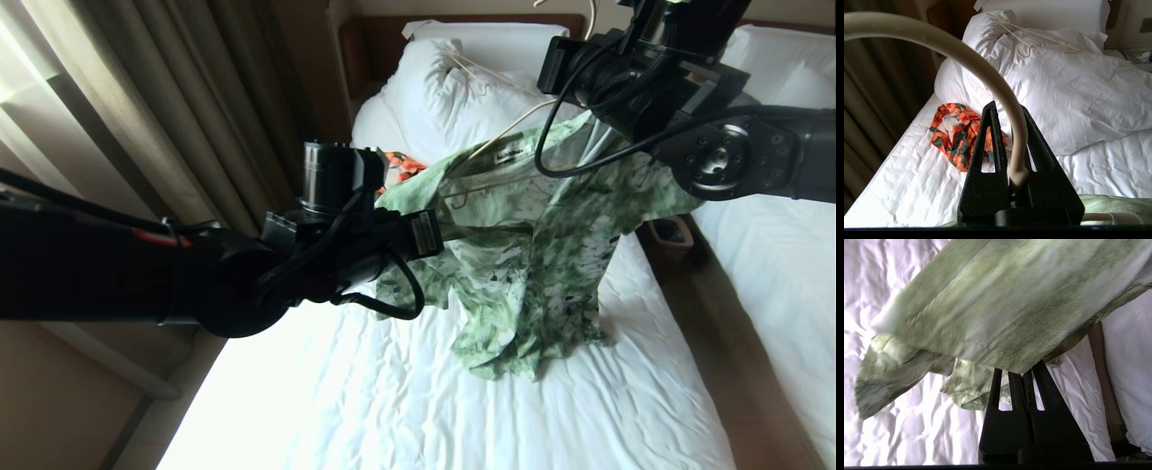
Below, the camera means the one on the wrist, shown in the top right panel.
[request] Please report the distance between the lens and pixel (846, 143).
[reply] 133.9 cm
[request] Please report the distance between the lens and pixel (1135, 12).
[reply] 133.3 cm
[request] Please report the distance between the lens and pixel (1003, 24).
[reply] 91.8 cm
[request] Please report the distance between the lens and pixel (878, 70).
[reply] 157.7 cm
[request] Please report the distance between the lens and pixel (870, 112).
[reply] 144.7 cm
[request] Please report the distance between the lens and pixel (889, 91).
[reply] 165.6 cm
